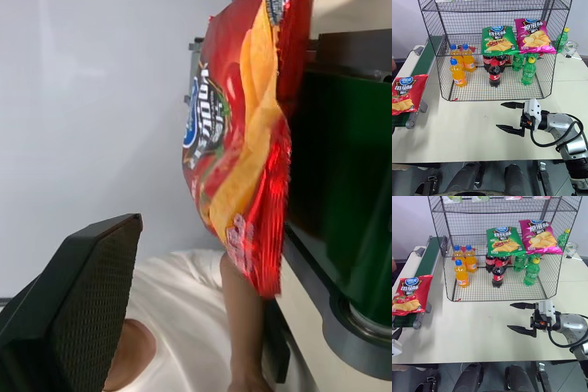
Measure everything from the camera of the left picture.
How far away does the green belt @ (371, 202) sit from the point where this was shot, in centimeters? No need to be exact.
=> 10cm.
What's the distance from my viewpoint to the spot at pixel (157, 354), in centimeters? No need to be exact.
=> 70cm.
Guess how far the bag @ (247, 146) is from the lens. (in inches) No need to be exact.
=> 5in.
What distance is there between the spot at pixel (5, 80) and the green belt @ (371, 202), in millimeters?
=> 937mm.
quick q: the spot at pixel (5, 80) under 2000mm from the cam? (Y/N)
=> Y.
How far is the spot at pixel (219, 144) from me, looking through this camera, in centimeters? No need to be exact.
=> 16cm.
